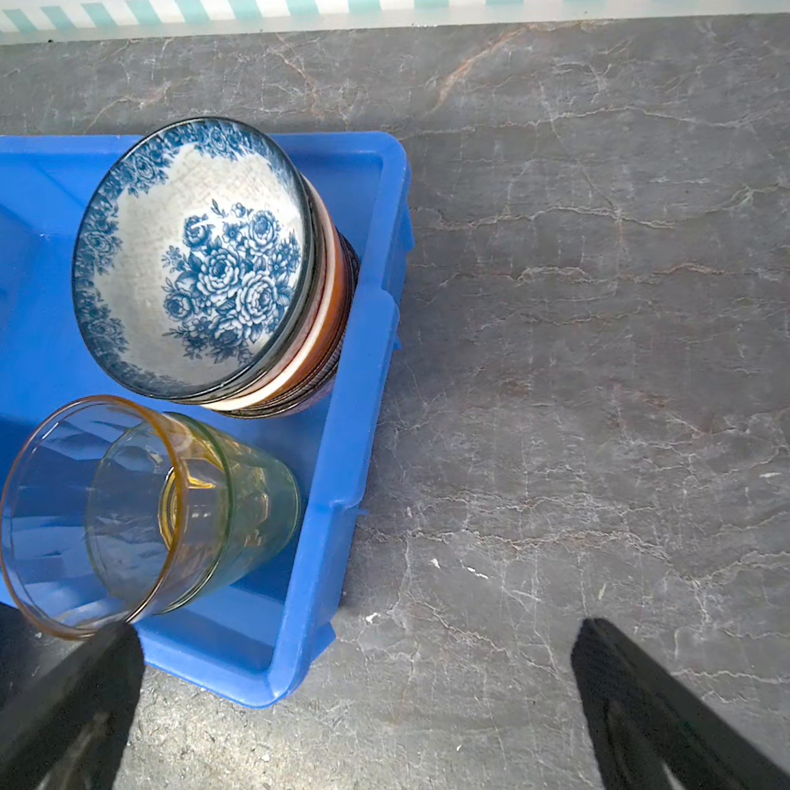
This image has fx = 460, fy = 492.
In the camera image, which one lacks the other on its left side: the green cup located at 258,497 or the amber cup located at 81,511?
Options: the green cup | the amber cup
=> the amber cup
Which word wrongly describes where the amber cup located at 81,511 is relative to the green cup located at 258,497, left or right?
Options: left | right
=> right
